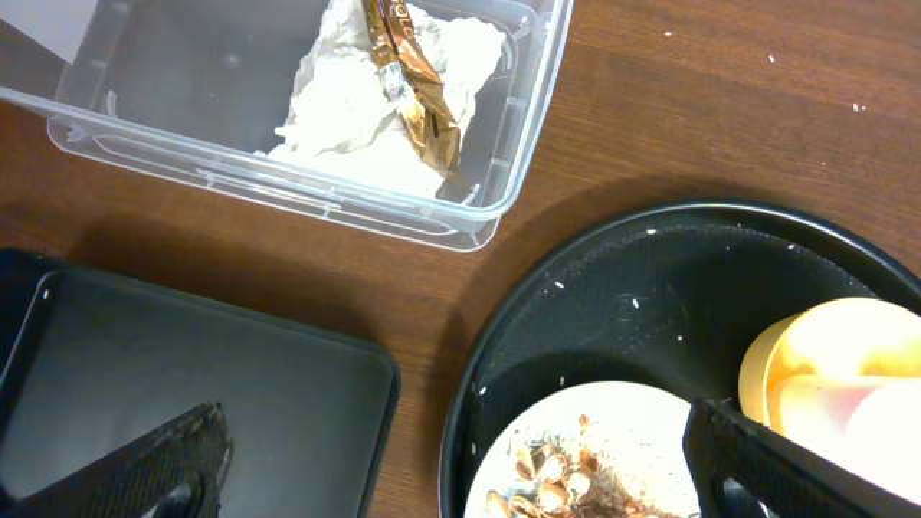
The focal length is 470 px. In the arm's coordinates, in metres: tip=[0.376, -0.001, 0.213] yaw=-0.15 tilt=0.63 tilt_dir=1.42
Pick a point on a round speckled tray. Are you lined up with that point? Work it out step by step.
Round speckled tray: pixel (643, 307)
Where the gripper would land, going straight down: (456, 367)
Offset right in the picture ≈ 0.127 m
Offset up in the picture ≈ 0.041 m
Picture right, in the arm's axes = (cos(yaw), sin(yaw)) = (cos(-0.15), sin(-0.15)) = (0.989, -0.149)
Picture up, in the arm's axes = (-sin(yaw), cos(yaw)) = (0.149, 0.989)
Move = offset right * picture right + offset up * picture up = 0.127 * (0.989, -0.149) + 0.041 * (0.149, 0.989) = (0.132, 0.022) m
Target = tip + move = (0.376, -0.001) + (0.132, 0.022) = (0.508, 0.021) m
Length of the move = sqrt(0.132^2 + 0.022^2) = 0.134 m
Lined up (within 0.02 m)? 0.134 >= 0.02, so no
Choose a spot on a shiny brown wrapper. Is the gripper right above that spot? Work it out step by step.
Shiny brown wrapper: pixel (410, 79)
Where the gripper would land, going straight down: (456, 367)
Offset right in the picture ≈ -0.032 m
Offset up in the picture ≈ 0.180 m
Picture right, in the arm's axes = (cos(yaw), sin(yaw)) = (cos(-0.15), sin(-0.15)) = (0.989, -0.149)
Picture up, in the arm's axes = (-sin(yaw), cos(yaw)) = (0.149, 0.989)
Move = offset right * picture right + offset up * picture up = -0.032 * (0.989, -0.149) + 0.180 * (0.149, 0.989) = (-0.005, 0.183) m
Target = tip + move = (0.376, -0.001) + (-0.005, 0.183) = (0.371, 0.182) m
Length of the move = sqrt((-0.005)^2 + 0.183^2) = 0.183 m
Lined up (within 0.02 m)? 0.183 >= 0.02, so no
